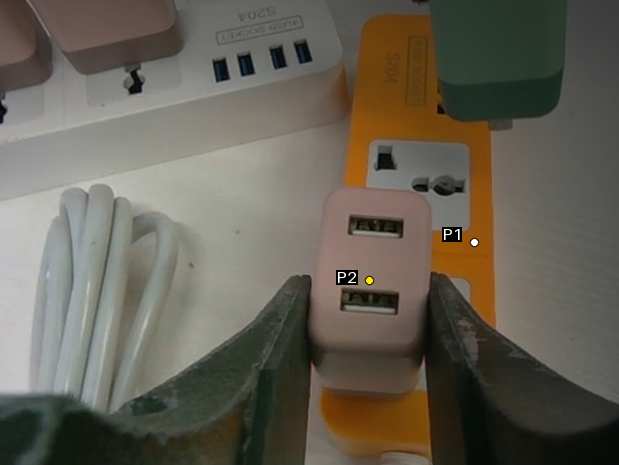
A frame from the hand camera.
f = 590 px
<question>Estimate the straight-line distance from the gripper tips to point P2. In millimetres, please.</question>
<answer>~23 millimetres</answer>
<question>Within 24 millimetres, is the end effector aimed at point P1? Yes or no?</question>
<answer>No</answer>
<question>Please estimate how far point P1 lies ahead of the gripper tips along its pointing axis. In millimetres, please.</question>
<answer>~27 millimetres</answer>
